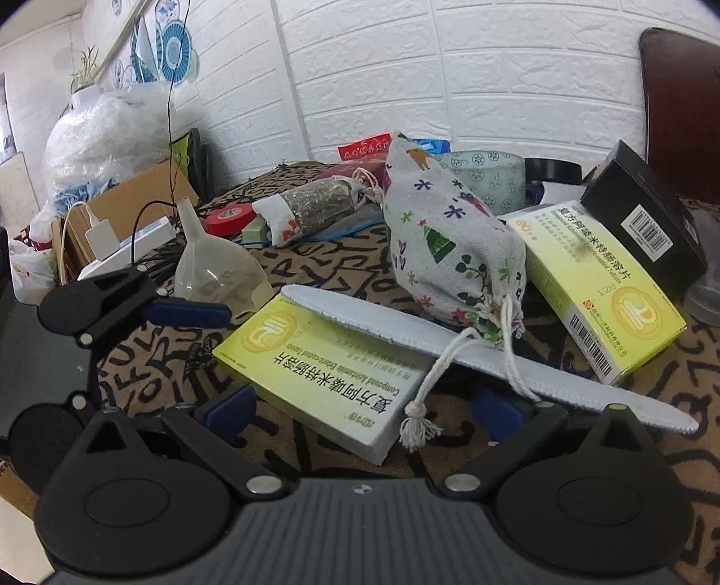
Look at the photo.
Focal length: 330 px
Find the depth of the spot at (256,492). 5.1 cm
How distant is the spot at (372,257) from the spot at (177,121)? 95.2 cm
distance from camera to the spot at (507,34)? 32.7 cm
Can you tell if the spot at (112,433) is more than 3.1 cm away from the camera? yep
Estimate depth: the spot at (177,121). 79.5 cm
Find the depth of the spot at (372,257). 27.4 cm
